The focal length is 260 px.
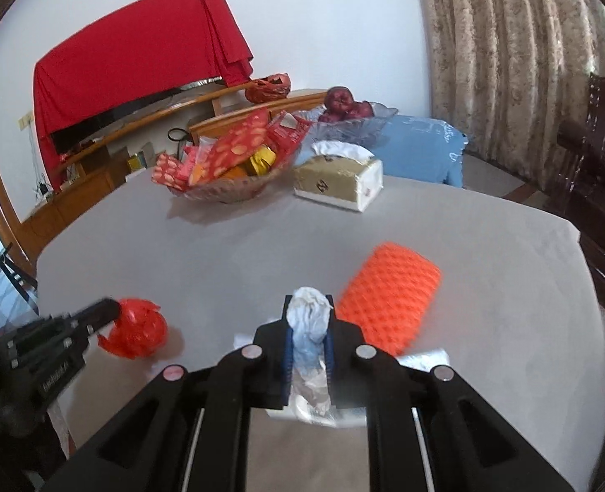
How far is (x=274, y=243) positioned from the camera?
13.22 inches

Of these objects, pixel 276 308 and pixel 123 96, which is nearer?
pixel 276 308

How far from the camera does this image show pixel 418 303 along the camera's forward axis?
18.5 cm

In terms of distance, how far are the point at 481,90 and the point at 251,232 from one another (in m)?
2.12

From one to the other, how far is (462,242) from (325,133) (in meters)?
0.36

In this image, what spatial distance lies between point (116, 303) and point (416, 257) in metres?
0.26

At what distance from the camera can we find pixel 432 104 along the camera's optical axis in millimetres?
1909

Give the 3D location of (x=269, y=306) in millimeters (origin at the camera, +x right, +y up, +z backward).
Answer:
(-34, -62, -255)

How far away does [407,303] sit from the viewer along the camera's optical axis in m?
0.18

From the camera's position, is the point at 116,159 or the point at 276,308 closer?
the point at 276,308

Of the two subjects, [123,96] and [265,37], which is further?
[265,37]

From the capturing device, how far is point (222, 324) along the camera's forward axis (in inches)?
9.61

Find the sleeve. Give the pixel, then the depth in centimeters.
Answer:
(390,296), 19.1 centimeters

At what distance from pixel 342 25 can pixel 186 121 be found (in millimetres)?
1317

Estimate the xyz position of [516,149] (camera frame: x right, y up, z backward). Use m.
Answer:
(1.583, 0.710, -1.276)

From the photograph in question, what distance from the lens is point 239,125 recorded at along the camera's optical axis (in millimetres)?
442

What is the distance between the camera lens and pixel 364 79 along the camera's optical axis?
1.64 m

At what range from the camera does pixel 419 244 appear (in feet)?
0.94
